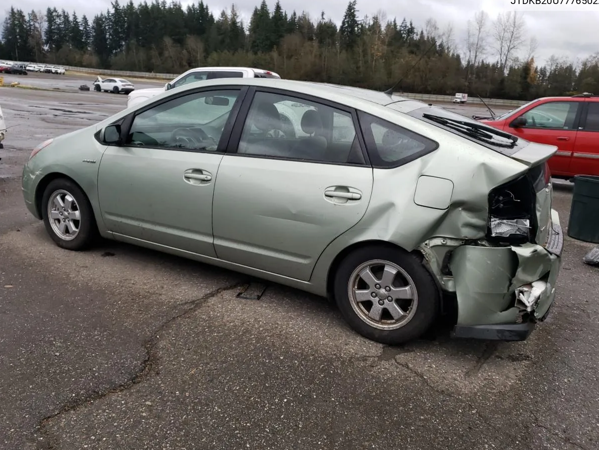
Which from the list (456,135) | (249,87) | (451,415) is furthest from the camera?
(249,87)

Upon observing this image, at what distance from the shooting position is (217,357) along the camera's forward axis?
322 cm

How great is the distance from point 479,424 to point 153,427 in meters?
1.67

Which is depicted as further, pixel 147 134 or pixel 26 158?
pixel 26 158

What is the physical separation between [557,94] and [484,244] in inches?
2192

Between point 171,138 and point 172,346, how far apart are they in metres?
1.76

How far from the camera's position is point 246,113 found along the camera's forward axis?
394 cm

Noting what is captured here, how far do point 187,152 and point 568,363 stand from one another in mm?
3088

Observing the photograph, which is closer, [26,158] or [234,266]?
[234,266]

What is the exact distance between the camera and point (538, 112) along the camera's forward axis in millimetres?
9277

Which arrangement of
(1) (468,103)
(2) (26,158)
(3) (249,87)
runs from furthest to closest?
(1) (468,103), (2) (26,158), (3) (249,87)

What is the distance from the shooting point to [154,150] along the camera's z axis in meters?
4.25

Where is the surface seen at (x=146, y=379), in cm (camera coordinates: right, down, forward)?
(-87, 88, 296)

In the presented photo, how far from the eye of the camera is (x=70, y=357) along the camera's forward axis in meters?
3.13

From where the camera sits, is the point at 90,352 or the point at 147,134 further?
the point at 147,134

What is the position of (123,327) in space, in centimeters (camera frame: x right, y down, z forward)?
(-119, 69, 353)

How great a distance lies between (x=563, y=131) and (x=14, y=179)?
8.98m

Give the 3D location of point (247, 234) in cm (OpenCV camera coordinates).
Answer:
(-38, 7, 380)

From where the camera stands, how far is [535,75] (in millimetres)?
57271

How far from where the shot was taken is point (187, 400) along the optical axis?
2792 mm

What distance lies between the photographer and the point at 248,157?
3.81 m

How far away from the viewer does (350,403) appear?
283cm

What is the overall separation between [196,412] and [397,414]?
3.48ft
